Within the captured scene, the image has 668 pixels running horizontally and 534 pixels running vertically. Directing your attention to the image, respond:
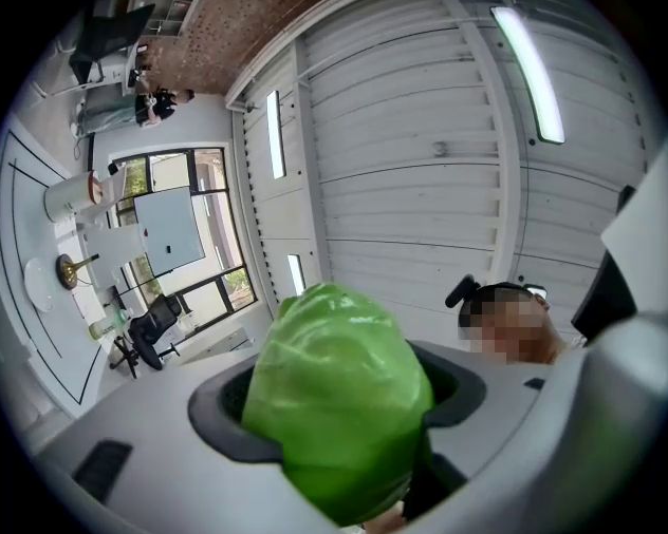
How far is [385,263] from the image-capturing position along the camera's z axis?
1.753 meters

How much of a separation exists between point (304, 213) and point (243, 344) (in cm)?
281.1

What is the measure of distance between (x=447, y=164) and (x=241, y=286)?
163.45 inches

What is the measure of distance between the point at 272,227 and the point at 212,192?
4.911 ft

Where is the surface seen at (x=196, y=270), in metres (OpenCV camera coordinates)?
(-2.748, 0.071, 2.616)

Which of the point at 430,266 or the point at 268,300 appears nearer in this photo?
the point at 430,266

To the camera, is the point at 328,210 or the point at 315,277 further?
the point at 315,277

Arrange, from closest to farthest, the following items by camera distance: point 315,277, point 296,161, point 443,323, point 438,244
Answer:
1. point 438,244
2. point 443,323
3. point 296,161
4. point 315,277

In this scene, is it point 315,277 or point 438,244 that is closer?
point 438,244

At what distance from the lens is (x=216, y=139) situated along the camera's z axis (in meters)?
2.177

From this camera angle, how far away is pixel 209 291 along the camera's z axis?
2.853 m

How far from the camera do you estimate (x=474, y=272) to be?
1212 mm

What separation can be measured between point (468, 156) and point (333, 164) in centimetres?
137.8

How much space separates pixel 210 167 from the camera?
96.68 inches

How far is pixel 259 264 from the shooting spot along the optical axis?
10.981 feet

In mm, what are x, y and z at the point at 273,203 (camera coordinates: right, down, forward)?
(-1056, -1112, 2572)

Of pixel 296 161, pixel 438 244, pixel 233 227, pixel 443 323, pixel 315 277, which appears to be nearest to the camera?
pixel 438 244

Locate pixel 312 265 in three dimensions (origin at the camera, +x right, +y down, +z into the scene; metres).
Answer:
(-0.343, -0.025, 2.505)

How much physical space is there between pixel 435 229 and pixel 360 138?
1.193m

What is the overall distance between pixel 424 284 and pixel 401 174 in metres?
1.138

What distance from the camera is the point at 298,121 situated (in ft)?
4.880

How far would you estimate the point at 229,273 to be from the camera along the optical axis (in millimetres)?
3170

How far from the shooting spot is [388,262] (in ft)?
5.656
